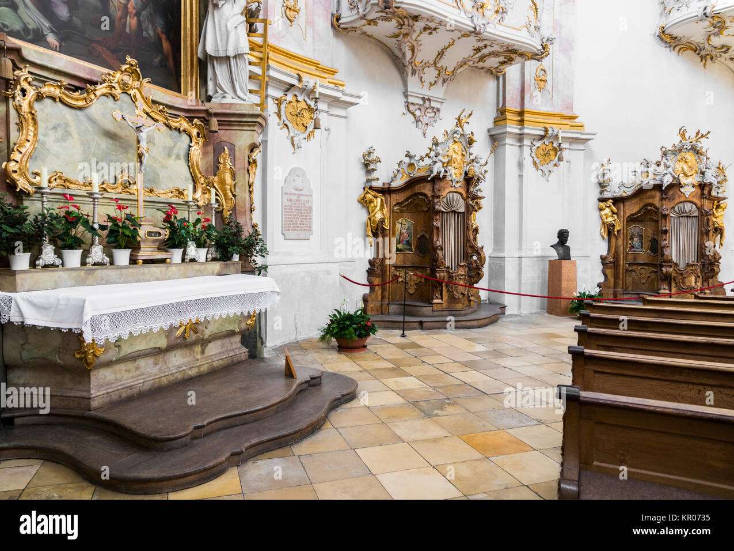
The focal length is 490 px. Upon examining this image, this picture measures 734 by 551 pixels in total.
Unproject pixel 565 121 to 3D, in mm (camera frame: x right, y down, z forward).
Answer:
(5191, -4023, 12771)

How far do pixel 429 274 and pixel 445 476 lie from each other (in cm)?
702

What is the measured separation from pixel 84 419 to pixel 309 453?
197cm

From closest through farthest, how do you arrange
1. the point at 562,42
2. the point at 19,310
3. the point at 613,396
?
the point at 613,396, the point at 19,310, the point at 562,42

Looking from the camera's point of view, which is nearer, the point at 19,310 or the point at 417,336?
the point at 19,310

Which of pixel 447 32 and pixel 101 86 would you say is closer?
pixel 101 86

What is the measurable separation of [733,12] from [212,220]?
47.3 ft

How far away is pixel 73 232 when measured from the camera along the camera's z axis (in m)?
5.02

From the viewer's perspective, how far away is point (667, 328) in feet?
16.7

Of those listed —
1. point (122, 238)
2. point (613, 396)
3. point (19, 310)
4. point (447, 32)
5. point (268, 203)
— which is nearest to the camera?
point (613, 396)

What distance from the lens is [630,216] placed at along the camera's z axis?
43.3 ft

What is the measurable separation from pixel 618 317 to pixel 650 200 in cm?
911

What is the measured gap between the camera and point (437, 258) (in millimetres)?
10295

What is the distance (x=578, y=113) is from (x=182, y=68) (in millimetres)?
11014

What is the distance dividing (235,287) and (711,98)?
53.2ft

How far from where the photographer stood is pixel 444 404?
5363 mm

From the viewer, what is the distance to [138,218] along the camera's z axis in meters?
5.41

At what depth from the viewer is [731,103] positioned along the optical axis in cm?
1517

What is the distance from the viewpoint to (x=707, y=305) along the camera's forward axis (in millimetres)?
6409

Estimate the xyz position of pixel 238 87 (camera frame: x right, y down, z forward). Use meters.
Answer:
(-1.81, -2.65, 6.86)

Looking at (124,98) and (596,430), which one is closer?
(596,430)

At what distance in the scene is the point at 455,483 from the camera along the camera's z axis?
3.62 m

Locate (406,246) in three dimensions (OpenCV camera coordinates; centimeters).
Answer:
(87, -64, 1081)
